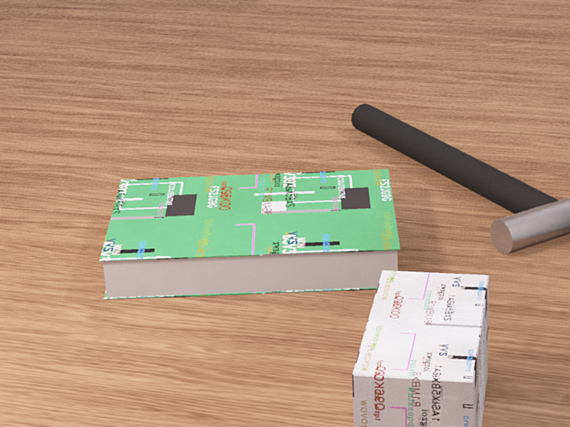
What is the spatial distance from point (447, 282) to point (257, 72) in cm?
63.6

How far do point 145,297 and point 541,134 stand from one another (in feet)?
1.417

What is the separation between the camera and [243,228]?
1.084m

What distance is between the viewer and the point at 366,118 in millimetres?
1307

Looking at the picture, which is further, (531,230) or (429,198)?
(429,198)

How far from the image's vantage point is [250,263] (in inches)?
41.26

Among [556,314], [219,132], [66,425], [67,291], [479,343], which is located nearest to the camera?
[479,343]

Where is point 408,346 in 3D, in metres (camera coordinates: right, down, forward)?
(0.069, 0.075, 0.830)

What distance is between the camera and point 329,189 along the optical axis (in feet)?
3.743

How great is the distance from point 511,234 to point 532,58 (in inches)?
18.04

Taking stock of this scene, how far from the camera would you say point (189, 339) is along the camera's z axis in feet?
3.286

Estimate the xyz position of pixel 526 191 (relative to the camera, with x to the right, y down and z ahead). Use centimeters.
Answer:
(18.6, -1.7, 113.7)

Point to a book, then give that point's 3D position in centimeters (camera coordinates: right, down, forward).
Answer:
(250, 235), at (-2.5, 1.6, 107.3)

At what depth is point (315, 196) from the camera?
1130 mm

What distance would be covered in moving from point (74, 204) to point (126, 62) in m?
0.361

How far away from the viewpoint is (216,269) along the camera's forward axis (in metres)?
1.050

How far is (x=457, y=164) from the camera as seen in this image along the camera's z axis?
1.201 metres

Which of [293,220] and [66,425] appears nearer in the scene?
[66,425]
